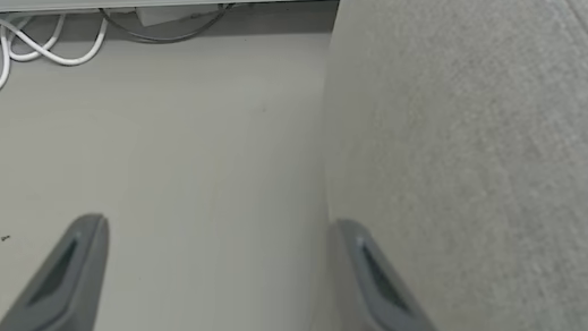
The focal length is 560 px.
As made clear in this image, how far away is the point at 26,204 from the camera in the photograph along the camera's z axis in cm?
52.3

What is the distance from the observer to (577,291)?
0.453 feet

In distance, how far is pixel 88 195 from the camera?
0.535m

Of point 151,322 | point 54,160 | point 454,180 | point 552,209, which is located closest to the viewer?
point 552,209

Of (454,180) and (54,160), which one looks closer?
(454,180)

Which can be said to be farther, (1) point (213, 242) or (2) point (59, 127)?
(2) point (59, 127)

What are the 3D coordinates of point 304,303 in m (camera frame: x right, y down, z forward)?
(0.008, 0.120, 0.476)

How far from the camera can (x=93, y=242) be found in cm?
9.3

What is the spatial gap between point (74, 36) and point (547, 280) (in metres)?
0.692

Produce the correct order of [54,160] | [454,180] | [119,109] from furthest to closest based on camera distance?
[119,109]
[54,160]
[454,180]

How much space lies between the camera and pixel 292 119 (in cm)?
63.2

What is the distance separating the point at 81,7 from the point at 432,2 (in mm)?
530

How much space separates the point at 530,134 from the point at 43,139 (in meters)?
0.537

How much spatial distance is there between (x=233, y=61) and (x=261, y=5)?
0.130 metres

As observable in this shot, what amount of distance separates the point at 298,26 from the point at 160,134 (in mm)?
259

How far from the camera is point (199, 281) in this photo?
0.481m

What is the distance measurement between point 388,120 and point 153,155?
374mm

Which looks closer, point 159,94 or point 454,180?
point 454,180

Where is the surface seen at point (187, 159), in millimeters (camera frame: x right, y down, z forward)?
(-114, -6, 580)

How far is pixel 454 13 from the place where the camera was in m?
0.224

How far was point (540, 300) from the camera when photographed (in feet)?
0.476

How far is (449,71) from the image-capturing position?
0.702 feet

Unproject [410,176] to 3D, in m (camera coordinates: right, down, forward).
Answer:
(0.045, 0.005, 0.226)
